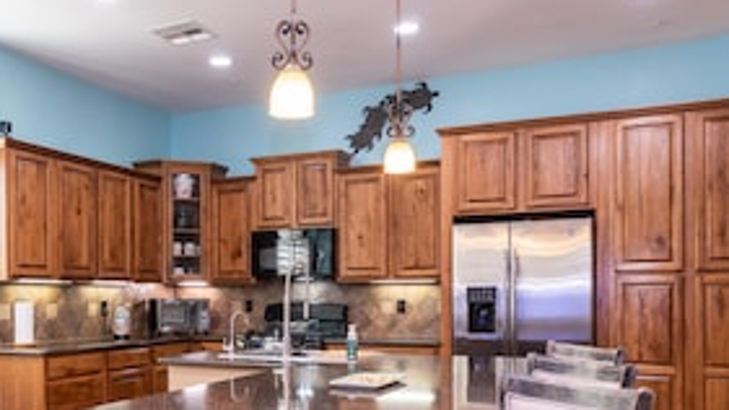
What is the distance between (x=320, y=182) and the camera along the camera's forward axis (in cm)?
622

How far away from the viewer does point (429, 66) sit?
592 centimetres

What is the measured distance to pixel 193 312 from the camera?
659 centimetres

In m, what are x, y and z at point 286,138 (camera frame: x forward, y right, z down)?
(6.71, -0.75, -0.59)

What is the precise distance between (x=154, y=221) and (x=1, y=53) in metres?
1.95

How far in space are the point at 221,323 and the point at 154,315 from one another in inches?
26.0

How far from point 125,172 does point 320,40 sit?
2065 millimetres

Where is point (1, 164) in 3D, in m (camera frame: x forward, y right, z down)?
(4.65, -2.47, -0.28)

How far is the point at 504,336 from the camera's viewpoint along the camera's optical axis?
5074mm

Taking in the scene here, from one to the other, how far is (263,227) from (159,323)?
1346 millimetres

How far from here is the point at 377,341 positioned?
5.77 metres

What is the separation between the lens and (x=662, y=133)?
5.15 meters

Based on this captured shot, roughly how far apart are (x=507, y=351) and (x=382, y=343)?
1017mm

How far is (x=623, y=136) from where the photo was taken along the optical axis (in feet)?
17.1

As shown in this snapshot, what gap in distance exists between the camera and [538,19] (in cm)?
503

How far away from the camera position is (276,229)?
20.7ft

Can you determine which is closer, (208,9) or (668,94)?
(208,9)

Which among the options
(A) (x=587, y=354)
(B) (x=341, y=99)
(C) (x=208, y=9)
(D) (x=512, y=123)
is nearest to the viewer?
(A) (x=587, y=354)

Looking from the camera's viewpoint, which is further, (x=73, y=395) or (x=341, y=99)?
(x=341, y=99)

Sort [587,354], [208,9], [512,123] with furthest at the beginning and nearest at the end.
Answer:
1. [512,123]
2. [208,9]
3. [587,354]

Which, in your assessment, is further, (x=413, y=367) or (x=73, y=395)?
(x=73, y=395)

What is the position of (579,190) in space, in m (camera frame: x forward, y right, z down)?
(5.23, 1.43, -0.06)

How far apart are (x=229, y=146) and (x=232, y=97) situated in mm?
528
